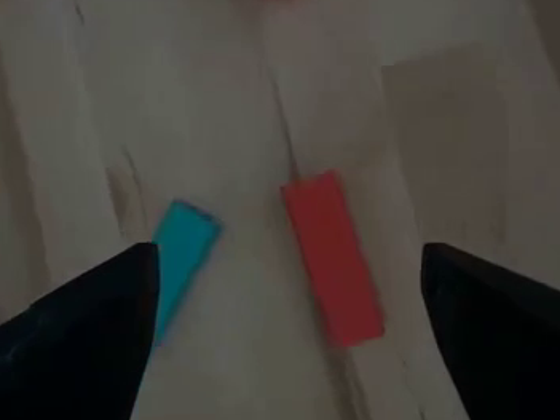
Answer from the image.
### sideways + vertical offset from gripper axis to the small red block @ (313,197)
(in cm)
1.9 cm to the right and 3.4 cm down

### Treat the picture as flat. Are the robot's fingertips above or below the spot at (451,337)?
above

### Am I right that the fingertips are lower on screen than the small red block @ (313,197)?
yes

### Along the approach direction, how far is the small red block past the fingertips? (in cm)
11.7 cm

